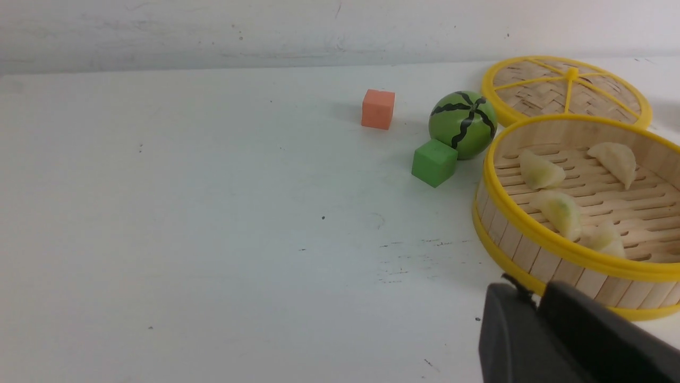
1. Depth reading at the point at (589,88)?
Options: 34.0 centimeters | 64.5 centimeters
64.5 centimeters
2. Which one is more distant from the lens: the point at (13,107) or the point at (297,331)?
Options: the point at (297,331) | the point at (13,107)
the point at (13,107)
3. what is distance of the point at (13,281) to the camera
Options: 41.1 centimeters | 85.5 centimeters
41.1 centimeters
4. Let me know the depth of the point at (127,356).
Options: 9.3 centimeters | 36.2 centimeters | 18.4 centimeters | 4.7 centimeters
36.2 centimeters
